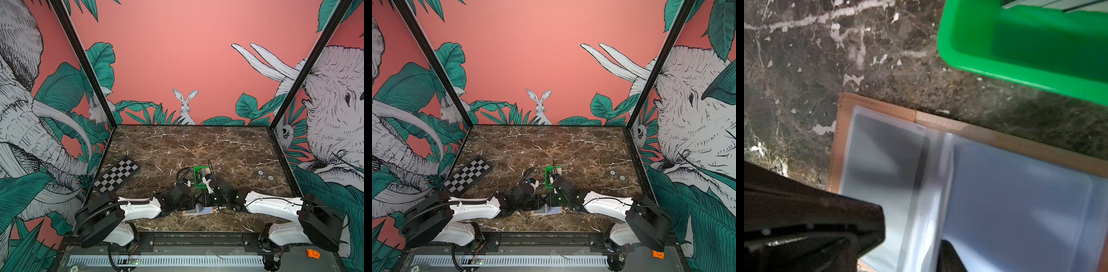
Query: From the wrist camera's point of view, how high or low is the green tray seen at (1076, 58) relative to the gripper's aim (centimeters)?
Result: Up 6.1 cm
Query: How far must the arm move sideways so the gripper is aligned with the green tray seen at (1076, 58) (centimeters)?
Result: Right 7.9 cm
Query: How far is the green tray seen at (1076, 58) beyond where the jaws currently end, along the gripper axis (centimeters)?
Result: 3.9 cm
